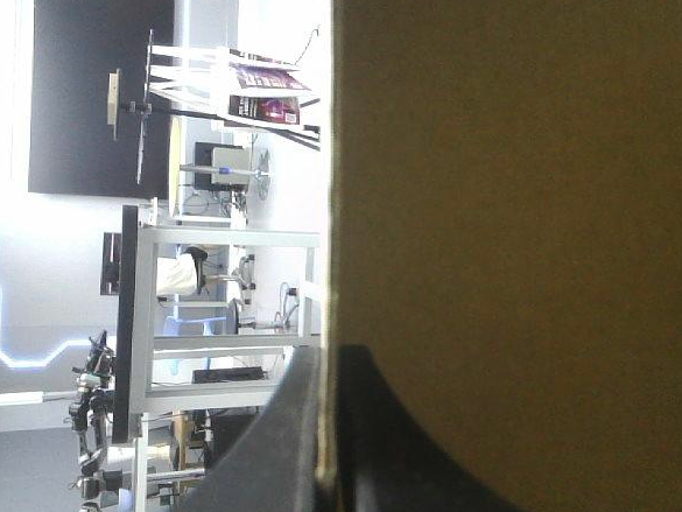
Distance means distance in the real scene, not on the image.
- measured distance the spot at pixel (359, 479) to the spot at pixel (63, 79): 4.25 metres
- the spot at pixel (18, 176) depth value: 3.91 metres
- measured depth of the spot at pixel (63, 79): 3.73 metres
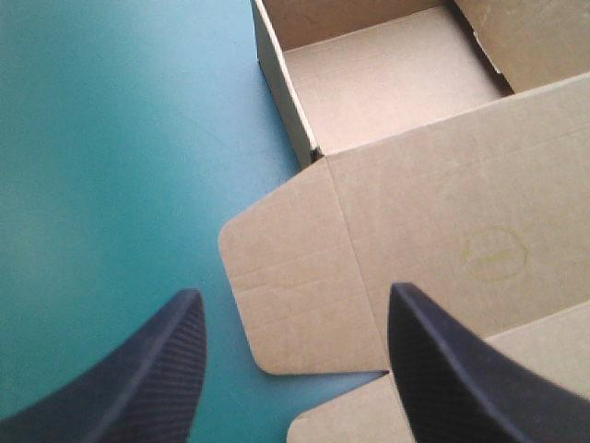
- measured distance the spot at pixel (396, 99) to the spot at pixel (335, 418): 0.31 metres
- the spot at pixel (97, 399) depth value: 0.07 metres
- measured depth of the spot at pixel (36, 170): 0.46 metres
